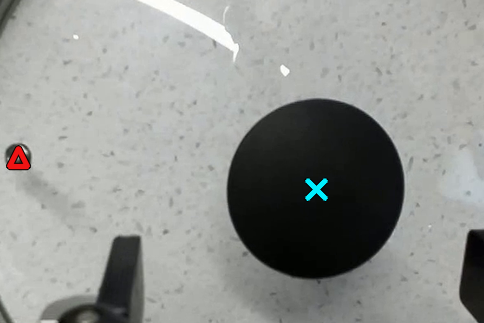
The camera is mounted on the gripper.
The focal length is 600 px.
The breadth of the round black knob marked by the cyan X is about 2 inches.
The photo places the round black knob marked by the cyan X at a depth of 7 inches.
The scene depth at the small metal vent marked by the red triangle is 9 inches.
